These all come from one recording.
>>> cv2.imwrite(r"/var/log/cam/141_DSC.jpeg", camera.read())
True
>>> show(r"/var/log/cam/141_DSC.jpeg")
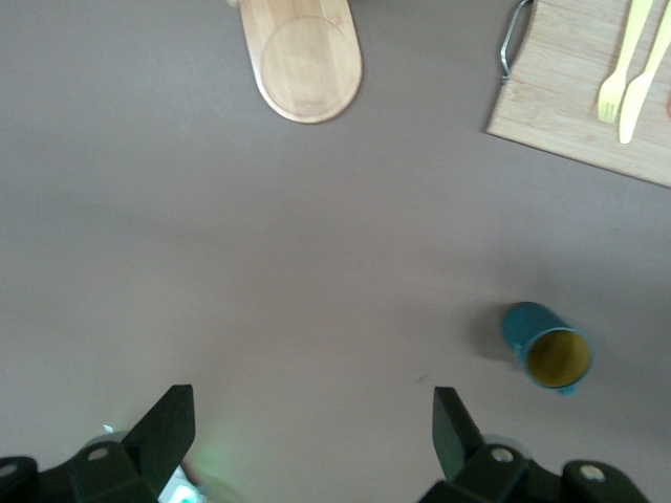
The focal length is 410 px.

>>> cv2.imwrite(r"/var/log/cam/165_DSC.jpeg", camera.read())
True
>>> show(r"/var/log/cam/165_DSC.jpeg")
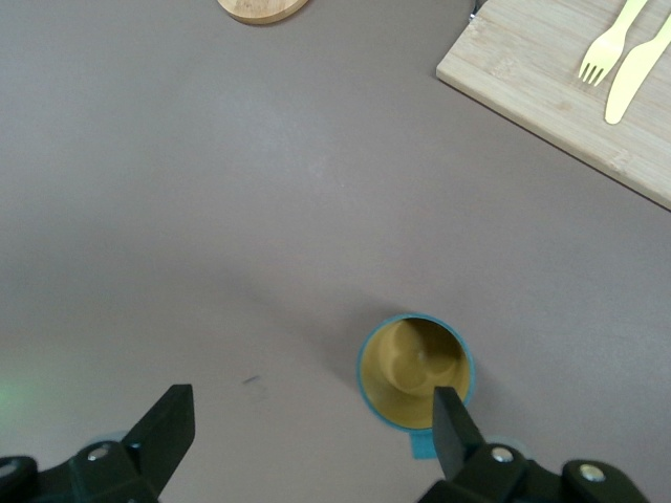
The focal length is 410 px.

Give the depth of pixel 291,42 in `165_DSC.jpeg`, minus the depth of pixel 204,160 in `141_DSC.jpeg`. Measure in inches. -4.2 inches.
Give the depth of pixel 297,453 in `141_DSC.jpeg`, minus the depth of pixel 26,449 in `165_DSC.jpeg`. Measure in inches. 7.6 inches.
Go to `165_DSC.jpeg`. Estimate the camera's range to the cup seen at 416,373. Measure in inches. 14.9 inches.
